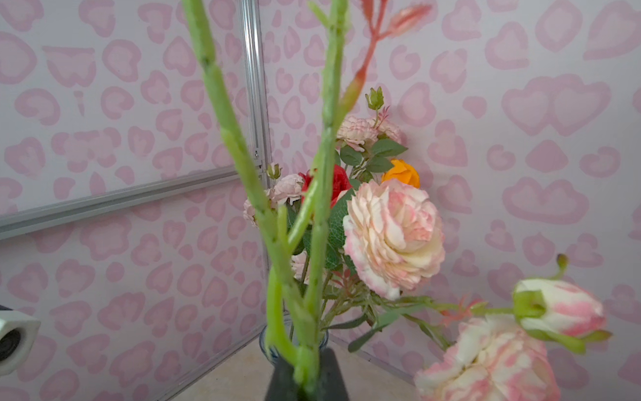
Operator: What depth would a depth sensor at the camera report for the point at (39, 385)? Answer in meters.
Robot: Roughly 0.561 meters
Operator: Can you tell how far the point at (417, 43) is from the camera? Answer in meters.
Robot: Roughly 0.564 meters
Operator: How far away from the viewer does the point at (506, 85) sit? Answer in meters.
Robot: Roughly 0.498 meters
Operator: Give me the range from the camera to the point at (54, 381). Answer in meters.
Robot: Roughly 0.578 meters
Operator: Between the point at (417, 43) and the point at (487, 254), what's the distance? Answer in meters.
Robot: Roughly 0.355 meters
Operator: How far do you reckon the point at (506, 85) is from the point at (159, 281)? Answer in meters.
Robot: Roughly 0.737 meters
Operator: Could you check which is nearer to the camera, the point at (588, 65) or the point at (487, 254)?
Robot: The point at (588, 65)
